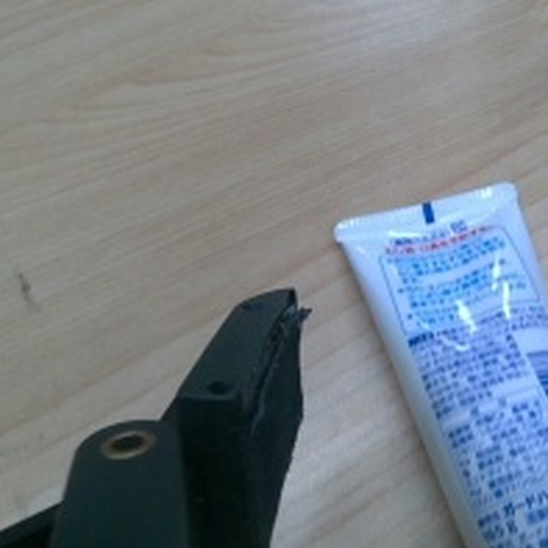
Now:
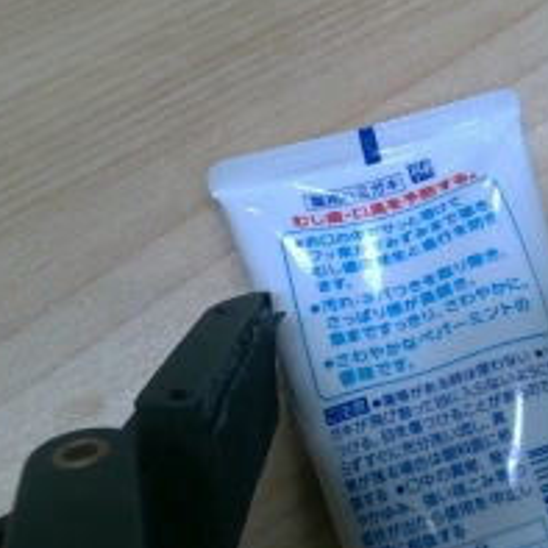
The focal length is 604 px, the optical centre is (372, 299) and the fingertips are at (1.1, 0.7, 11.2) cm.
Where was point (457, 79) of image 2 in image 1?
[479, 180]
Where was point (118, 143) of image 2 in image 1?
[280, 214]
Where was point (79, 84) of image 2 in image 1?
[258, 184]
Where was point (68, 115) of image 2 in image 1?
[252, 200]
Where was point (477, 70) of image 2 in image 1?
[490, 176]
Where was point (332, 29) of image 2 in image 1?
[404, 155]
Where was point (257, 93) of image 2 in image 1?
[361, 188]
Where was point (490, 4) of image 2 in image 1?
[496, 142]
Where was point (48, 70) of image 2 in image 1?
[241, 177]
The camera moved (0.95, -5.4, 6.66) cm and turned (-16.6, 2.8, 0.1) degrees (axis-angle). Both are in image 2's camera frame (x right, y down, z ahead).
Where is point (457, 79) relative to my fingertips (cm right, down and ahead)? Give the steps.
Same point in image 1: (479, 180)
Lens distortion: small
Without the rotation = (479, 180) rotated by (16.6, -2.8, -0.1) degrees = (458, -17)
Parallax in y = -17 - 79 = -96 px
Pixels from centre = -17 - 299 = -316 px
Depth = (focal length * move down - pixels from centre * move ahead) / parallax = (604 * (-5.4) - (-316) * 6.66) / (-96) = (-3261.6 - (-2104.56)) / (-96) = -1157.04 / (-96) = 12.1 cm
Right of the camera = (x - centre x) * depth / focal length = (457 - 372) * 12.1 / 604 = 1.7 cm
Down from the camera = (y - centre y) * depth / focal length = (79 - 299) * 12.1 / 604 = -4.4 cm
Offset = (right, down, depth) - fingertips = (1.7, -4.4, 12.1) - (1.1, 0.7, 11.2) = (0.6, -5.1, 0.9) cm
Is that point where the fingertips would close? no
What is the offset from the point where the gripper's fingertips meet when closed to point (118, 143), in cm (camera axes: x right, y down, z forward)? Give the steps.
Same point in image 1: (280, 214)
Lens distortion: small
Without the rotation = (280, 214) rotated by (16.6, -2.8, -0.1) degrees = (239, 21)
Parallax in y = 21 - 143 = -122 px
Pixels from centre = 21 - 299 = -278 px
Depth = (focal length * move down - pixels from centre * move ahead) / parallax = (604 * (-5.4) - (-278) * 6.66) / (-122) = (-3261.6 - (-1851.48)) / (-122) = -1410.12 / (-122) = 11.6 cm
Right of the camera = (x - centre x) * depth / focal length = (118 - 372) * 11.6 / 604 = -4.9 cm
Down from the camera = (y - centre y) * depth / focal length = (143 - 299) * 11.6 / 604 = -3.0 cm
Offset = (right, down, depth) - fingertips = (-4.9, -3.0, 11.6) - (1.1, 0.7, 11.2) = (-6.0, -3.7, 0.4) cm
Is that point where the fingertips would close? no
